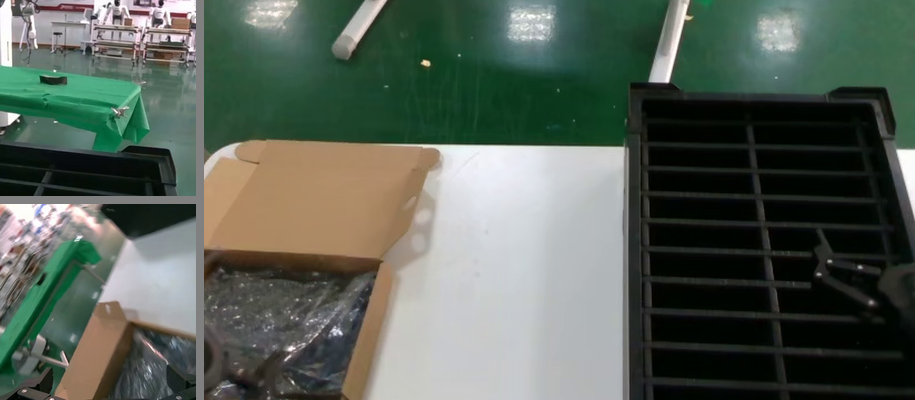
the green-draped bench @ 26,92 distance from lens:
1.2 metres
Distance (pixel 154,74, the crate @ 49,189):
5.2 metres
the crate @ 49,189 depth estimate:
0.4 metres
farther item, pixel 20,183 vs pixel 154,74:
pixel 154,74
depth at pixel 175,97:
4.1 metres
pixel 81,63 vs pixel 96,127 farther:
pixel 81,63
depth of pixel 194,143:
2.6 metres
